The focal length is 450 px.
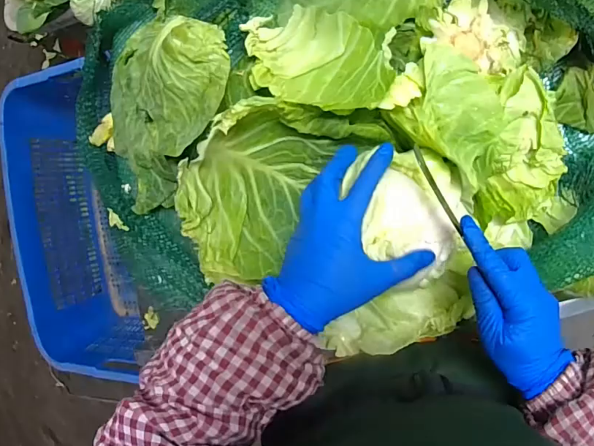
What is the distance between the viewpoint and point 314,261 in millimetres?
337

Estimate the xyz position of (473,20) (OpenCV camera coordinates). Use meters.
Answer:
(0.162, -0.186, 0.363)

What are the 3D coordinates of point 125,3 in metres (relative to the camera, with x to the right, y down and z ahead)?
(-0.221, -0.254, 0.475)

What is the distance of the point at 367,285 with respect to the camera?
33.5 centimetres

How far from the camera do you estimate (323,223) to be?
0.35 m

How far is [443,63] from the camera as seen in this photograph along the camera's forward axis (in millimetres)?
364

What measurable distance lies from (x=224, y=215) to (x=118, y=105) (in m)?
0.20

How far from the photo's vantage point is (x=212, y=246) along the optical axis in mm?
415

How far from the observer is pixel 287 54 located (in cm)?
42.6

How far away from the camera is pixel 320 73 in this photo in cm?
42.5

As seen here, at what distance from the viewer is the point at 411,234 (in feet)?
1.16

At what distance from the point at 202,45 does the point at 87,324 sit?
756 millimetres

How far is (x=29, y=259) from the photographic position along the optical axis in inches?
32.43

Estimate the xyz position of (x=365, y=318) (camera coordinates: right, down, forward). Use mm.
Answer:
(69, 101, 461)
